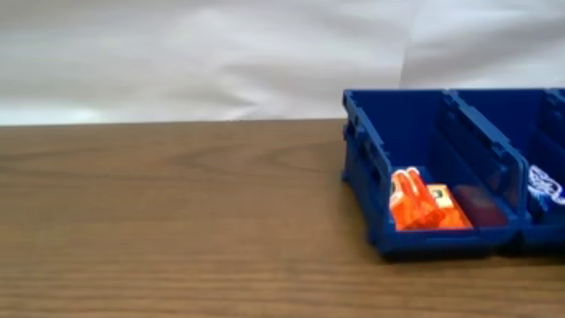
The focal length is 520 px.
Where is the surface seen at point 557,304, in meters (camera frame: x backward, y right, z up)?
(-0.355, 0.189, -0.100)

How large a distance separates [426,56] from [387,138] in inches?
5.90

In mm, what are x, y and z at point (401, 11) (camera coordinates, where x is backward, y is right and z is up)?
(-563, 124, 153)

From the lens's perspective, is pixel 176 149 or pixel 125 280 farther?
pixel 176 149

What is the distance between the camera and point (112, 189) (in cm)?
47.1

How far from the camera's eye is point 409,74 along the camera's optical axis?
59.8 centimetres

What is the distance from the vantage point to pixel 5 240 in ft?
1.308

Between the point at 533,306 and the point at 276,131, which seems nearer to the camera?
the point at 533,306

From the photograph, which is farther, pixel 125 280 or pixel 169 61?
pixel 169 61

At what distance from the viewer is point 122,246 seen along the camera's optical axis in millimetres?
395

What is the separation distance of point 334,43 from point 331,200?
193 millimetres

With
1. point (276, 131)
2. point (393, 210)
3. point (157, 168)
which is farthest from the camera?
point (276, 131)

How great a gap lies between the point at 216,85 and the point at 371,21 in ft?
0.589

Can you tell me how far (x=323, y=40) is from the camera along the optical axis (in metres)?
0.568

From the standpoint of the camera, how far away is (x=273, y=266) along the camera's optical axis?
382 millimetres

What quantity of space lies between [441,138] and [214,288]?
0.248 m

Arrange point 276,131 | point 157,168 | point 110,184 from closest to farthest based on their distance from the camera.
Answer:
point 110,184 → point 157,168 → point 276,131

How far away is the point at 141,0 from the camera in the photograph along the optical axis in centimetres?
53.3

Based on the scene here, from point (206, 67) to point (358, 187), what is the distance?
0.756ft

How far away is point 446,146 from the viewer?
1.519ft

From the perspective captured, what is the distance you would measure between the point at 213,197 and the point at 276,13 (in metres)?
0.211

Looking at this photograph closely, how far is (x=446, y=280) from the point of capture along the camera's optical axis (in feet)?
1.224

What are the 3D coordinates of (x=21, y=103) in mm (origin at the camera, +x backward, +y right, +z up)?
(-573, -293, 62)
